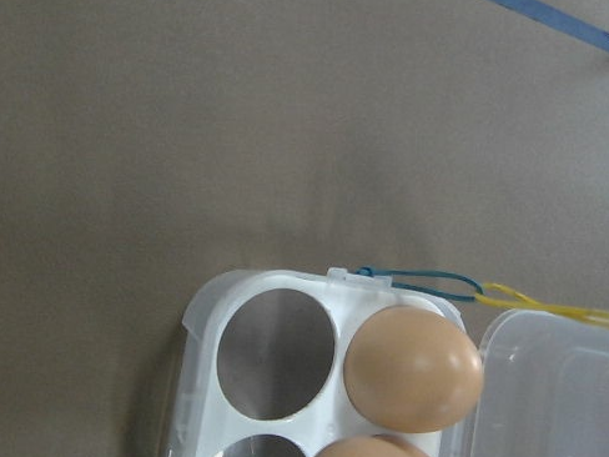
Operator: please estimate depth for the spot at pixel (160, 304)
A. 32.7 cm B. 12.9 cm C. 20.5 cm D. 8.1 cm
Robot: C. 20.5 cm
Operator: i need the depth for the spot at pixel (146, 98)
A. 13.1 cm B. 20.3 cm
Robot: B. 20.3 cm
Operator: is the spot at pixel (200, 319) more distant from the lens than the spot at pixel (486, 242)
A. No B. Yes
Robot: A. No
Operator: What's the distance to the spot at pixel (165, 13) from the camera position?
A. 43.1 cm B. 9.8 cm C. 20.6 cm D. 4.7 cm
Robot: C. 20.6 cm
Operator: what is distance between the spot at pixel (160, 304) and the spot at pixel (486, 242)
A. 15.5 cm B. 32.2 cm C. 22.4 cm D. 10.8 cm
Robot: A. 15.5 cm
